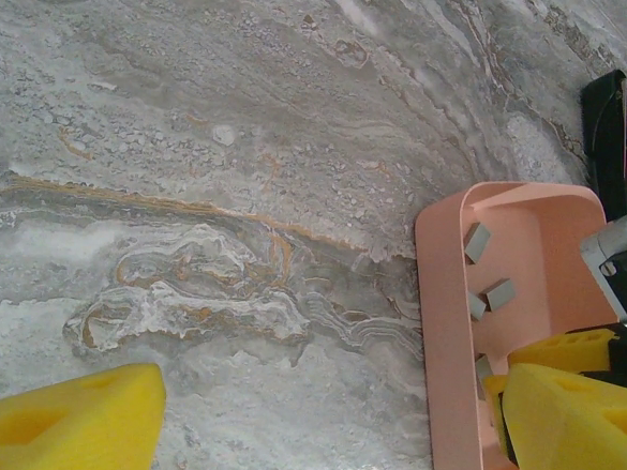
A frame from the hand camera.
The surface at (238, 407) or the surface at (530, 42), farther from camera?
=> surface at (530, 42)
The marble-patterned tabletop at (248, 133) or the surface at (98, 75), farther from camera?
=> marble-patterned tabletop at (248, 133)
The surface at (436, 55) or the surface at (214, 298), farther from camera?
=> surface at (436, 55)
